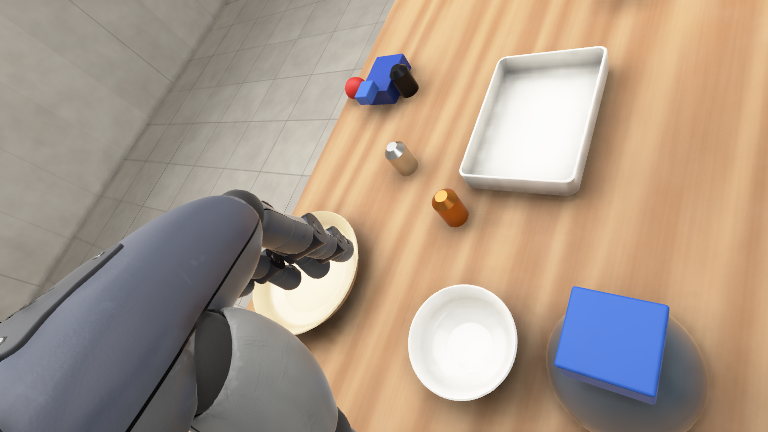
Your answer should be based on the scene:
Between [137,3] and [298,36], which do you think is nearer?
[298,36]

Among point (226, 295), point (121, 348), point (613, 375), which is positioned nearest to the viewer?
point (121, 348)

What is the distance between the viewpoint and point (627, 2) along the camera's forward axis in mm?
486

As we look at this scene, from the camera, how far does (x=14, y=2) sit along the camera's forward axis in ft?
8.545

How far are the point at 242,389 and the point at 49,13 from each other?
3.706 m

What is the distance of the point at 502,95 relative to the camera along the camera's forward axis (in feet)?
1.676

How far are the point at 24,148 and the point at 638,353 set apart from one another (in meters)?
3.572

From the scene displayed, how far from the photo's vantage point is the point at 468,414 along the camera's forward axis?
14.36 inches

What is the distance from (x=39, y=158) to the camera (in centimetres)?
279.4

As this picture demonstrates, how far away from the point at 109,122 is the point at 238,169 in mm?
1533

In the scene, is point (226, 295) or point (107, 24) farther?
point (107, 24)

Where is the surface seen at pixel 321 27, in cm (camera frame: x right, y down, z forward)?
(-39.2, -118.1, 259.8)

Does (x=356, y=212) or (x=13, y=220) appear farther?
(x=13, y=220)

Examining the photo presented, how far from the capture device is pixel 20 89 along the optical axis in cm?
267.6

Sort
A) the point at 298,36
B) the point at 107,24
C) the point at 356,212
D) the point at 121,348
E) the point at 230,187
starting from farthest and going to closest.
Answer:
the point at 107,24
the point at 298,36
the point at 230,187
the point at 356,212
the point at 121,348

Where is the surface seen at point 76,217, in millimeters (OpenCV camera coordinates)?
(-2226, 11, 3001)

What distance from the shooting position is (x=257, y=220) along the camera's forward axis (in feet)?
0.425

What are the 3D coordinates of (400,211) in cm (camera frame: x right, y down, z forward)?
(2.0, -0.6, 51.0)

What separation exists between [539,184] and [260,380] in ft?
1.214

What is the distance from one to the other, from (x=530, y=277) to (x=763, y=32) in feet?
1.046

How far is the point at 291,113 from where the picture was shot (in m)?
2.305

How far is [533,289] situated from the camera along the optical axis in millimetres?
387

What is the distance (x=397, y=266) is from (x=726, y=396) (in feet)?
0.978
